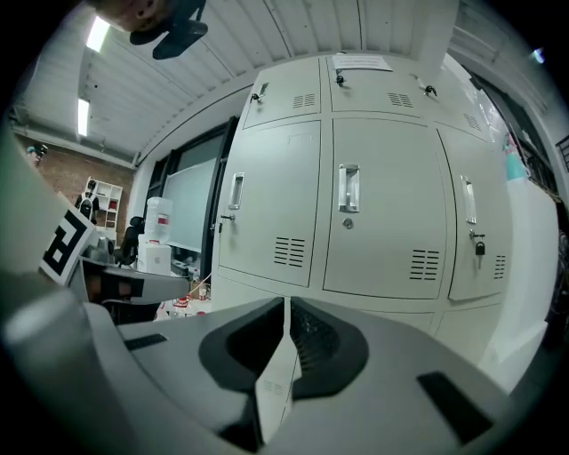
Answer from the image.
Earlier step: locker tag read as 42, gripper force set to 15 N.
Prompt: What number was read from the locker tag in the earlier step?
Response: The locker tag was read as 42.

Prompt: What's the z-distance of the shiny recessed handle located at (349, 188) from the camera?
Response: 25.3 cm.

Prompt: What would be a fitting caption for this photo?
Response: Gripper facing a bank of metal lockers

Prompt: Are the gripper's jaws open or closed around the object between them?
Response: The jaws look closed, or nearly so, on a thin, pale, flat object.

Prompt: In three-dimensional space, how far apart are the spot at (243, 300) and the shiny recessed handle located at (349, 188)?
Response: 36.6 cm.

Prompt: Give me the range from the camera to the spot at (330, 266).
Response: 25.3 cm.

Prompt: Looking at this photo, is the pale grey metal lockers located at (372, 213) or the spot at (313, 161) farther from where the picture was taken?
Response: The spot at (313, 161).

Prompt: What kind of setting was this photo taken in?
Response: It was taken indoors, in a room that looks like an office or workspace.

